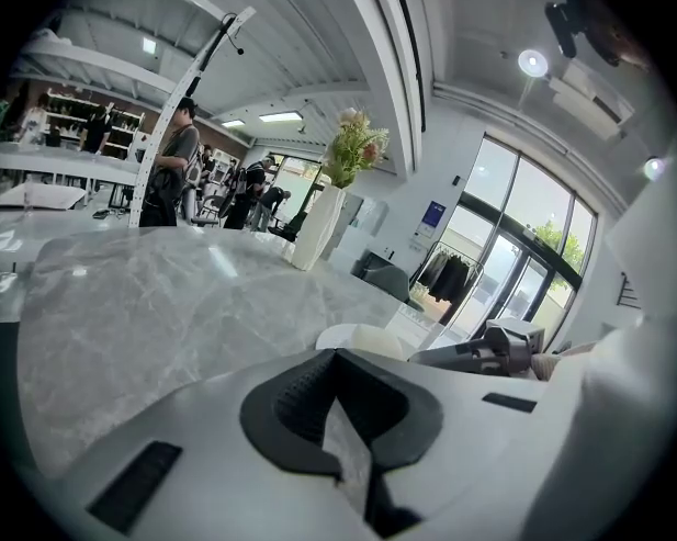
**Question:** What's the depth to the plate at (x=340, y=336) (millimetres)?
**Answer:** Around 226 mm.

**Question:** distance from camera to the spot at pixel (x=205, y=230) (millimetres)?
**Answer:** It's about 323 mm away.

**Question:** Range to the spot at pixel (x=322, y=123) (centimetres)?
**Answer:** It's roughly 262.9 cm from the lens.

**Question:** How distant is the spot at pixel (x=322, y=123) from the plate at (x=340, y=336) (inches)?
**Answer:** Roughly 151.6 in.

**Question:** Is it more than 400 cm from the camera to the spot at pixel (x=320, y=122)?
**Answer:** Nope

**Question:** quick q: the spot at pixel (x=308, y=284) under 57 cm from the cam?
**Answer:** Yep

